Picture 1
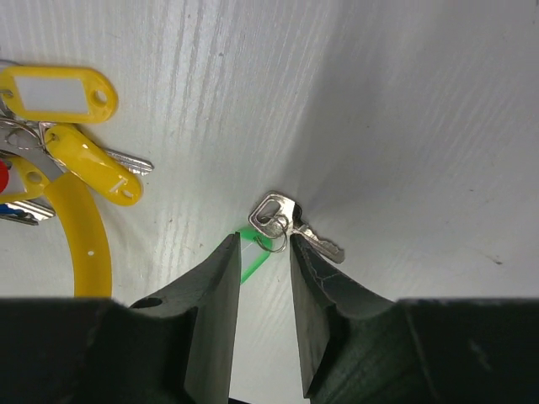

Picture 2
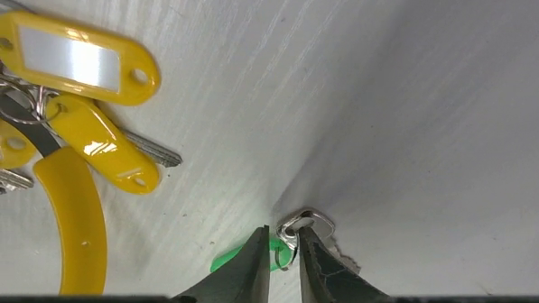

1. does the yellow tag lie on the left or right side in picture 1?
Left
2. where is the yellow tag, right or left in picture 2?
Left
